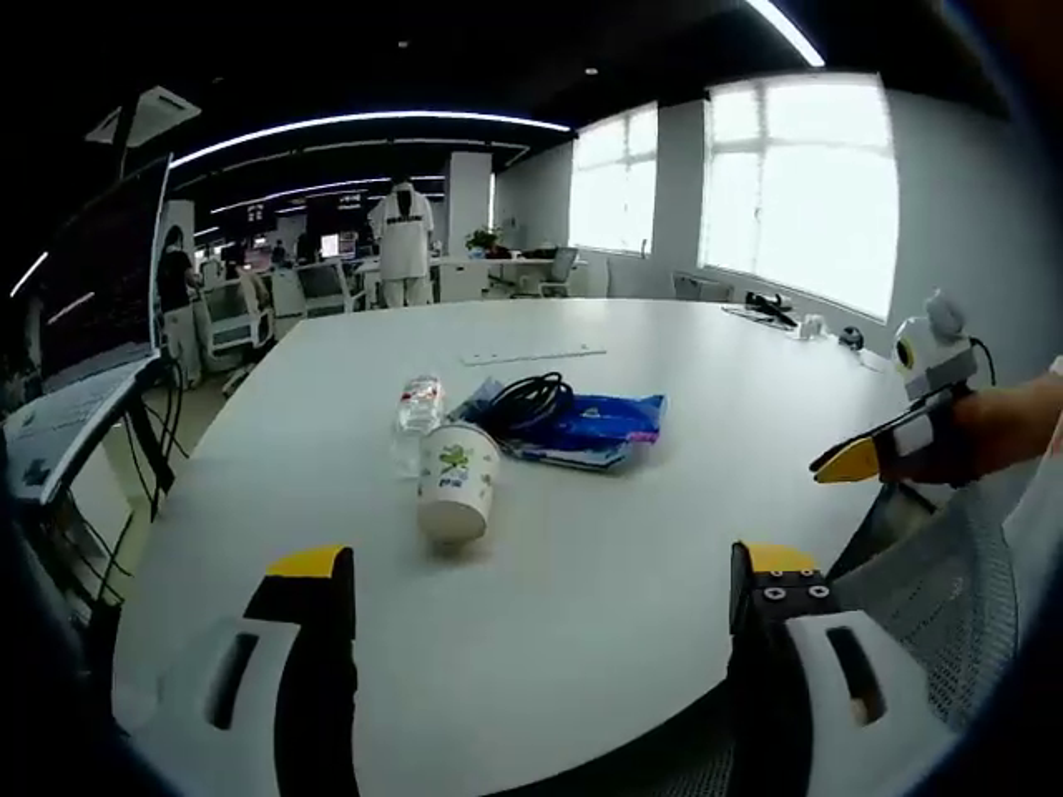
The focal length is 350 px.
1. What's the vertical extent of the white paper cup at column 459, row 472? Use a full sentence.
As it sits, the white paper cup at column 459, row 472 is 6.6 centimeters tall.
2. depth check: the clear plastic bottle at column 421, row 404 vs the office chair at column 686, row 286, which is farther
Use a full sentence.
Of the clear plastic bottle at column 421, row 404 and the office chair at column 686, row 286, the one farther from the camera is the office chair.
